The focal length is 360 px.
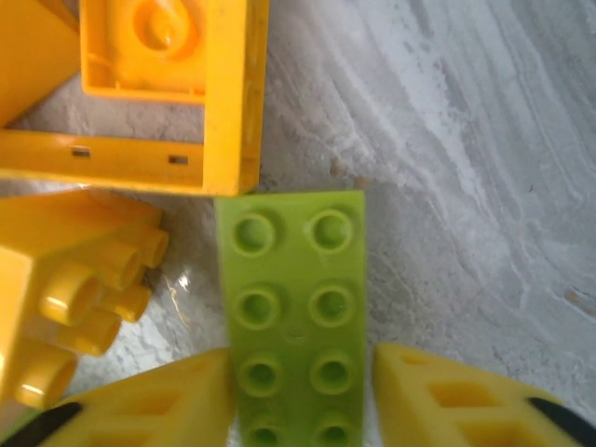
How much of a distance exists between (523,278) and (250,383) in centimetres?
7.8

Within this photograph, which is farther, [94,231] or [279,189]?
[279,189]

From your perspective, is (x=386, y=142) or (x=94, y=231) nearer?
(x=94, y=231)

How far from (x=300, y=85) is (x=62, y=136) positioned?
59mm

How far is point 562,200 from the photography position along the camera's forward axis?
0.313 ft

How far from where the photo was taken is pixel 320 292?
3.10 inches

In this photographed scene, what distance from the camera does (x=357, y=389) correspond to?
0.275 feet

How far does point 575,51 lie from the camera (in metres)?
0.089

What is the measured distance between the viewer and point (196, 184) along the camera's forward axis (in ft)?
0.233

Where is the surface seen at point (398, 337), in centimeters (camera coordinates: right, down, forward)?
(2.8, 3.2, 10.2)

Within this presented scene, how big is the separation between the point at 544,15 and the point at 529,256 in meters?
0.061

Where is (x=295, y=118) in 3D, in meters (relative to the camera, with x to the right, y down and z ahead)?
(-0.001, -0.027, 0.092)

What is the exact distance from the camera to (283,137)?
0.093 m

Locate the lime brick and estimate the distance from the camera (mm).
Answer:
(292, 306), 80 mm

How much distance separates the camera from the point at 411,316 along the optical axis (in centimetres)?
10.1

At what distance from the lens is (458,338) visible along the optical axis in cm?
10.2

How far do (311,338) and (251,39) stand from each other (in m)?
0.062
